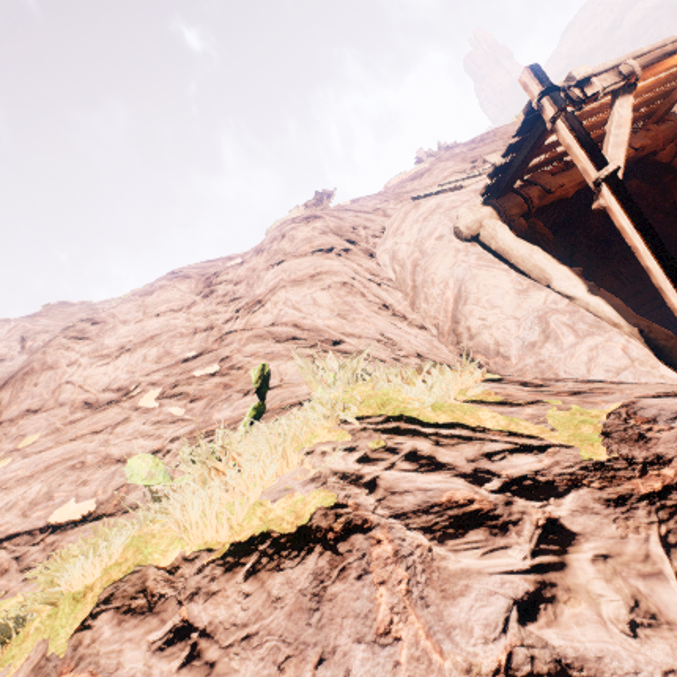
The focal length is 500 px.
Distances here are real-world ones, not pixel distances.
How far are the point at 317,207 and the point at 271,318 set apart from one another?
6.13 meters

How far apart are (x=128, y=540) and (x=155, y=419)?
4.40m

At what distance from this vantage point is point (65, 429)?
7226mm

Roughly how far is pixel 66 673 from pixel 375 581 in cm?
82

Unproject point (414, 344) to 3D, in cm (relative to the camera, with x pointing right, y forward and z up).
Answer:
(109, 698, -7)

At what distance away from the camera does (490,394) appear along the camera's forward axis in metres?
2.25

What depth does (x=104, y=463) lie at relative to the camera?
5396 millimetres

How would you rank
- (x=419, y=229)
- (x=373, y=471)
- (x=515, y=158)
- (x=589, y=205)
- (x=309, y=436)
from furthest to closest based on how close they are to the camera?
1. (x=589, y=205)
2. (x=419, y=229)
3. (x=515, y=158)
4. (x=309, y=436)
5. (x=373, y=471)

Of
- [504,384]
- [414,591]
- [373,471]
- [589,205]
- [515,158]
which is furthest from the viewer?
[589,205]

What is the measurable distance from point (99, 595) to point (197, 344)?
22.6ft

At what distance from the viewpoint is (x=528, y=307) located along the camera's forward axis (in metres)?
6.30

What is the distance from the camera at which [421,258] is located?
7.62 m

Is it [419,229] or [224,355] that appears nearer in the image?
[224,355]

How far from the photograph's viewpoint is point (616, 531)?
1.12 meters

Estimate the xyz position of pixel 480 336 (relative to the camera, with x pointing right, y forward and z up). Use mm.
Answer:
(1912, 6584, 38)

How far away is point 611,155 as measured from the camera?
5599 millimetres

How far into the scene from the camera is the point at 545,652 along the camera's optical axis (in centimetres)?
90

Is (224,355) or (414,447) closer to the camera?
(414,447)

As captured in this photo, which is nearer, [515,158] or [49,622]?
[49,622]

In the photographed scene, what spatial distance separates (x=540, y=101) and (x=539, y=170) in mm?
2882

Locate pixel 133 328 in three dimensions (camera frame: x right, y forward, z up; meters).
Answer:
(-3.81, 9.73, 0.21)

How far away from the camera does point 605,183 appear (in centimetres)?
527

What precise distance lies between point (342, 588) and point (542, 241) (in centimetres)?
790
